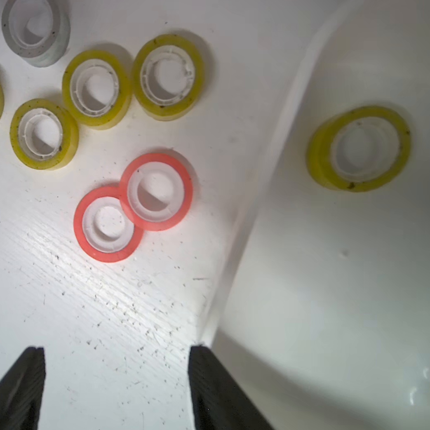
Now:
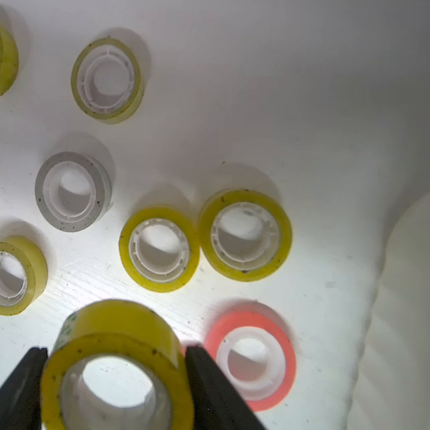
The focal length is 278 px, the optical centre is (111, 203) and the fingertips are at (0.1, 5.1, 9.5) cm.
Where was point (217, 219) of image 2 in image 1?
[148, 60]
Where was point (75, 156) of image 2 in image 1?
out of view
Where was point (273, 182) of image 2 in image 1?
[201, 38]
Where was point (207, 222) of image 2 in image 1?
[138, 64]
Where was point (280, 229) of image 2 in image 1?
[196, 70]
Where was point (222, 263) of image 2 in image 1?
[145, 97]
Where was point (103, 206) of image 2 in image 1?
[57, 38]
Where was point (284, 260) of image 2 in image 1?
[197, 101]
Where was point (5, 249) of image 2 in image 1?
out of view
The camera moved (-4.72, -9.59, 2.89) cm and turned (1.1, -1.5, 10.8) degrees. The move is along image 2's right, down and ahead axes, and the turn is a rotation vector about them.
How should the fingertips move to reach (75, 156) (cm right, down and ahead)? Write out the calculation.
Same point in image 1: out of view, so can't triangulate
Depth by eye: about 17.1 cm
Right of the camera: about -2.2 cm
Down from the camera: about -2.7 cm
Offset = (right, down, depth) - fingertips = (-2.2, -2.7, 17.1) - (0.1, 5.1, 9.5) = (-2.3, -7.8, 7.6) cm
Between the fingers? no
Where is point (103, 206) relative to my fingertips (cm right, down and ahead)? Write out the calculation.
Same point in image 1: (57, 38)
Lens distortion: small, but non-square pixels can throw off triangulation
Depth by eye: about 17.1 cm
Right of the camera = (x - centre x) * depth / focal length = (103 - 111) * 17.1 / 278 = -0.5 cm
Down from the camera = (y - centre y) * depth / focal length = (206 - 203) * 17.1 / 278 = 0.2 cm
Offset = (right, down, depth) - fingertips = (-0.5, 0.2, 17.1) - (0.1, 5.1, 9.5) = (-0.6, -4.9, 7.6) cm
Between the fingers? no
